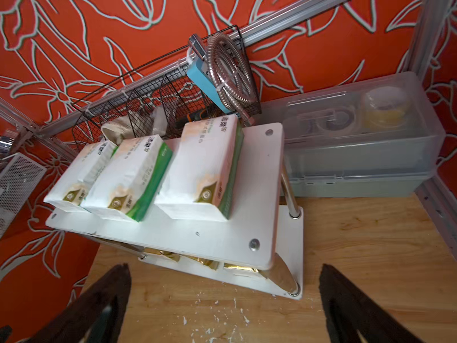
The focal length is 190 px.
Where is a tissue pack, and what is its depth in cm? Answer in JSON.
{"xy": [195, 194], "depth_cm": 21.4}
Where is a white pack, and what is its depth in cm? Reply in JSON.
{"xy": [66, 195], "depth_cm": 33.6}
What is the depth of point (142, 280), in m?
0.656
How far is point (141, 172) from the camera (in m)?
0.297
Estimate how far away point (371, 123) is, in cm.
39.9
